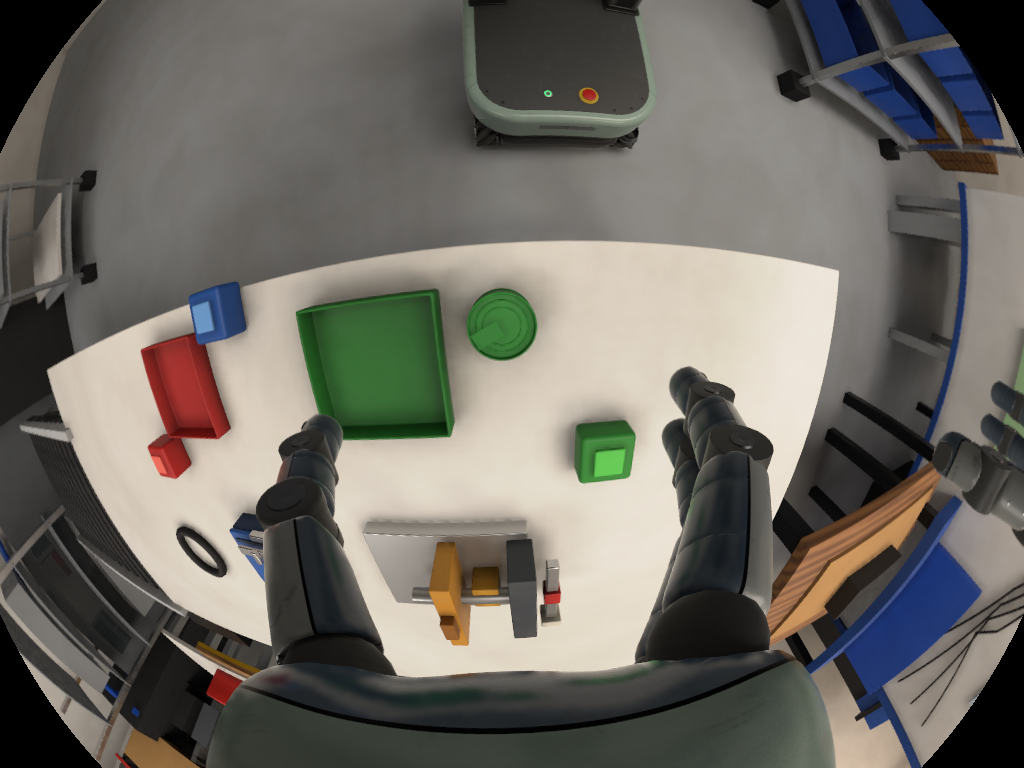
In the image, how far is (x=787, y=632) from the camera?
73.8 centimetres

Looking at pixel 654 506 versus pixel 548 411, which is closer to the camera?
pixel 548 411

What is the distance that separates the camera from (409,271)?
272 millimetres

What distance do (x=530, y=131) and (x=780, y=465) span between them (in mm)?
877

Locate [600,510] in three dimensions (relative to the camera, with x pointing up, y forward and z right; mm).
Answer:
(-152, 377, 106)

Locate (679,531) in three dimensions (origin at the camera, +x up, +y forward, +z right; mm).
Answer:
(-207, 403, 235)

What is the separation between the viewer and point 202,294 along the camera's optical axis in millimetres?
227

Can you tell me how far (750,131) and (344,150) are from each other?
1438mm

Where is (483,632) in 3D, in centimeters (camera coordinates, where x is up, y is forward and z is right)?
(-44.0, 48.6, -5.1)

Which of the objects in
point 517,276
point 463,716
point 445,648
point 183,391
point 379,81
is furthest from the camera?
point 379,81

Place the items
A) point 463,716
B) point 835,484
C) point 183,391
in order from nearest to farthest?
point 463,716 → point 183,391 → point 835,484

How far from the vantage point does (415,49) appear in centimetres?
68.2

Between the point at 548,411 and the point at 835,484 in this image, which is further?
the point at 835,484

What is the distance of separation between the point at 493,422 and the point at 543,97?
75.3 centimetres

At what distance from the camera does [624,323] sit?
0.295 metres

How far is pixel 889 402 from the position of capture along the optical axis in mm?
1267

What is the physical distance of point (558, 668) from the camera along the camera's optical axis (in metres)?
0.574

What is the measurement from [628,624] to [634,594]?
0.118 meters

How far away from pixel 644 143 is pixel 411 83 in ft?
2.525

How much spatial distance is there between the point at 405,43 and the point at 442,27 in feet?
0.440

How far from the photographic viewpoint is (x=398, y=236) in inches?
36.75

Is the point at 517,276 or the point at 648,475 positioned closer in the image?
the point at 517,276

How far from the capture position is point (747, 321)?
295 millimetres
